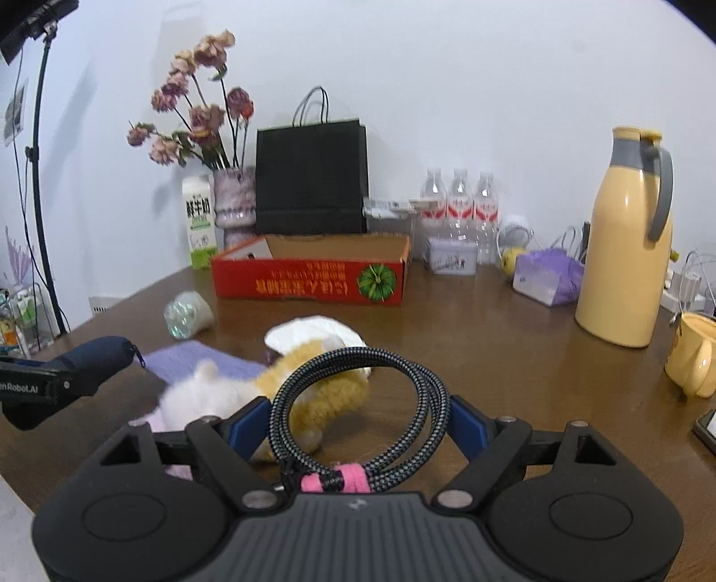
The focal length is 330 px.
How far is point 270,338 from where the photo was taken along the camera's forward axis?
346 millimetres

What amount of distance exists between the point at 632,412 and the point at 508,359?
0.536ft

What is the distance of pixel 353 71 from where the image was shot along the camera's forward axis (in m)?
0.648

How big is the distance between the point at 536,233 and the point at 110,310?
97.8 cm

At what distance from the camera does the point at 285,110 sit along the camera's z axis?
0.718 m

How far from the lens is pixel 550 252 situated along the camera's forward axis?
52.9cm

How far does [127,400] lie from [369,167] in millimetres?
708

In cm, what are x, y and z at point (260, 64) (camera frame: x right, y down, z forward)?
(-26.3, -69.7, 66.7)

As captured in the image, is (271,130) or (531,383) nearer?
(531,383)

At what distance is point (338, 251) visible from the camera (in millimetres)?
716

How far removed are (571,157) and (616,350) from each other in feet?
1.798

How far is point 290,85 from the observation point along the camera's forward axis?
2.253 feet

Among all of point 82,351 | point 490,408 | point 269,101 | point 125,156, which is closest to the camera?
point 82,351

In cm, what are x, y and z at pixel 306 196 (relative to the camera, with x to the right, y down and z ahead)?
(-11.5, -28.0, 69.6)

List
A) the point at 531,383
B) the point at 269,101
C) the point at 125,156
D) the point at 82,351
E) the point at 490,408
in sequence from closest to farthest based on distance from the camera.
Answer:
1. the point at 82,351
2. the point at 490,408
3. the point at 531,383
4. the point at 269,101
5. the point at 125,156

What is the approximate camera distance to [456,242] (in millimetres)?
664

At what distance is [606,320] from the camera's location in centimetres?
37.6

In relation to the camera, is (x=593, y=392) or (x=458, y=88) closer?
(x=593, y=392)

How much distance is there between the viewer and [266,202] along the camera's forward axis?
71.8 cm

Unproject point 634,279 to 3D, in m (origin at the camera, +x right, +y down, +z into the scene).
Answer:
(0.372, -0.059, 0.331)

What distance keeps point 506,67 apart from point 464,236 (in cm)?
46.0

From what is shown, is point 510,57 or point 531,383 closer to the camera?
point 531,383

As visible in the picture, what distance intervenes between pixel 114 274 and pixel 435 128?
1230 mm
